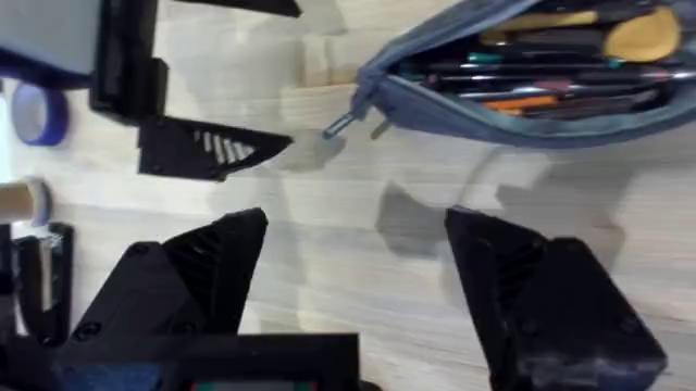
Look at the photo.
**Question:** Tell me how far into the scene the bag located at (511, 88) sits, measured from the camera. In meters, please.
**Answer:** Looking through the camera, the bag located at (511, 88) is about 0.274 meters away.

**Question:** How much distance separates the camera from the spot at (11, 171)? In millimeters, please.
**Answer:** From where the picture was taken, the spot at (11, 171) is about 621 millimeters away.

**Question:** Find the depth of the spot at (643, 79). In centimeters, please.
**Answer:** In camera coordinates, the spot at (643, 79) has a depth of 24.8 centimeters.

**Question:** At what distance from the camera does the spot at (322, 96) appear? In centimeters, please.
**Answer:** The camera is separated from the spot at (322, 96) by 38.6 centimeters.

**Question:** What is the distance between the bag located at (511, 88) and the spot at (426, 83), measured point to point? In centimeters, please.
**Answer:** In the real scene, the bag located at (511, 88) and the spot at (426, 83) are separated by 5.9 centimeters, point to point.

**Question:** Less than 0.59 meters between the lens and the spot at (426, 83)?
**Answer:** Yes.

